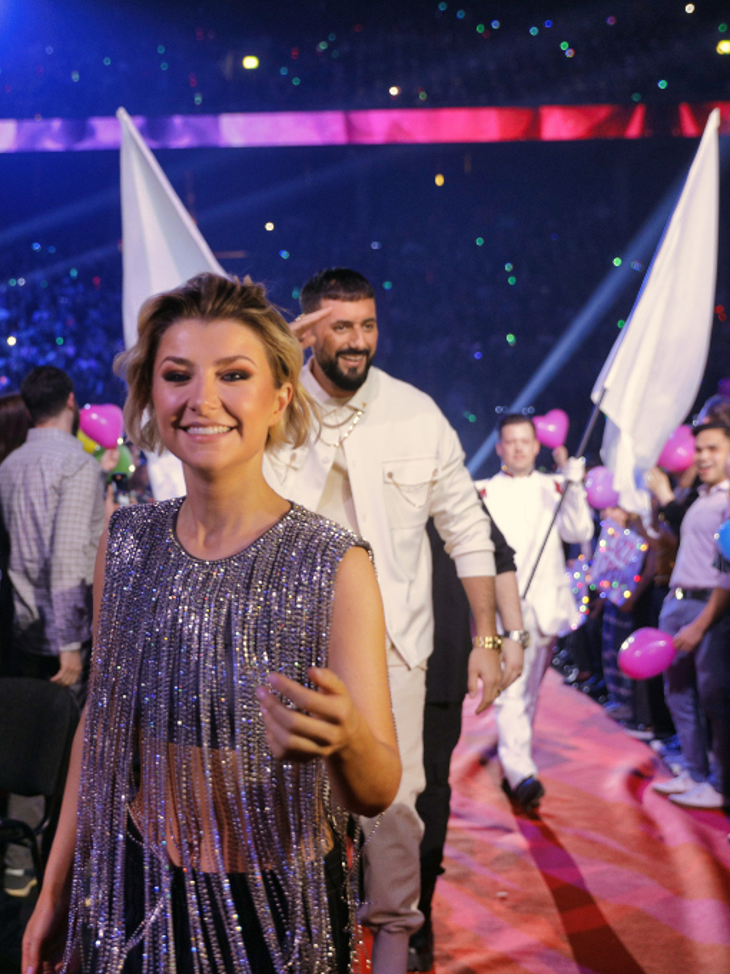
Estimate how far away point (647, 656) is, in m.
5.285
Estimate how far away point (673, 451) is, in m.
7.113
